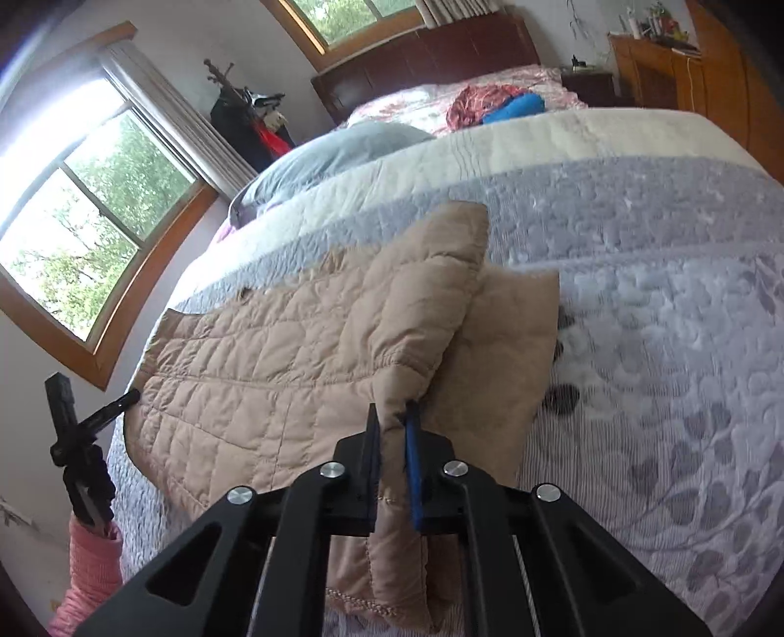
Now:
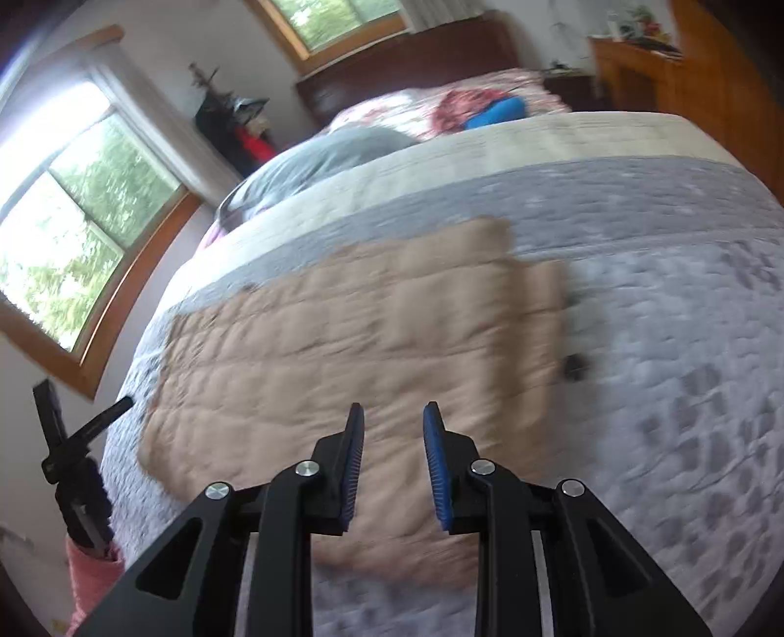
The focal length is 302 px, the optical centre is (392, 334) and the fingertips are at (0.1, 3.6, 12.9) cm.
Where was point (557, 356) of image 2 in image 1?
[548, 385]
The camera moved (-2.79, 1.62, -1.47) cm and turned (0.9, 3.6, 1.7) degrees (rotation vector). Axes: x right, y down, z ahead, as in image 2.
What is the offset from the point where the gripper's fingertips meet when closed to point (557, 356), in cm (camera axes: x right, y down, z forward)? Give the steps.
Same point in image 1: (548, 385)
Lens distortion: too large to triangulate
Depth by eye ≈ 17.7 cm
Right of the camera ≈ 10.9 cm
Down from the camera ≈ 1.5 cm
From the fingertips = (right, down, depth) - fingertips = (10.9, 1.5, 17.7) - (0.1, 3.6, 12.9) = (10.8, -2.1, 4.8) cm
Between the fingers? no
